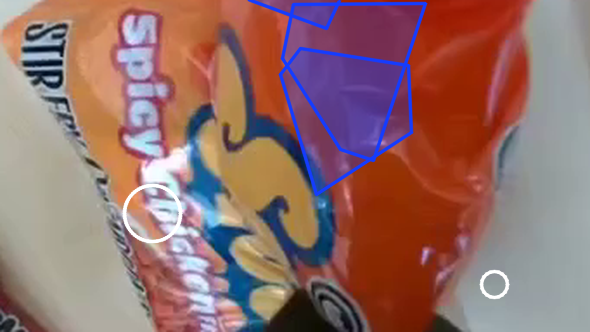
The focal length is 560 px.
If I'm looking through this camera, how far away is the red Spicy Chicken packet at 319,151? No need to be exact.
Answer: Maybe 73 mm.
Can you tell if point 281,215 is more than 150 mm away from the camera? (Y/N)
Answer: N
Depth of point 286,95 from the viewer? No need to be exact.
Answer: The depth is 76 mm.
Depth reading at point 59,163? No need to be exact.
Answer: The camera is 159 mm from point 59,163.
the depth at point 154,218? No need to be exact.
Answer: About 123 mm from the camera.
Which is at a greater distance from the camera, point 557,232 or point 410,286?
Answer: I think point 557,232.
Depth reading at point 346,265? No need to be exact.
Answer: It's about 74 mm away.
